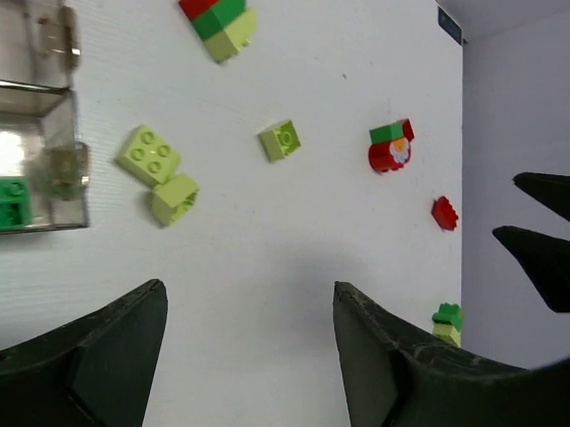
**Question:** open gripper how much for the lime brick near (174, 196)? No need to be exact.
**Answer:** Close to 4 cm.

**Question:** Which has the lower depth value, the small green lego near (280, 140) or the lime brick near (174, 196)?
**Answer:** Pretty sure it's the lime brick.

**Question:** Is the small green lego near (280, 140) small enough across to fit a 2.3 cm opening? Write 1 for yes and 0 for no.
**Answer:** 0

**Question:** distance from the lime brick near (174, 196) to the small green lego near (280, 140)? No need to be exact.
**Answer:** Estimated: 15 cm.

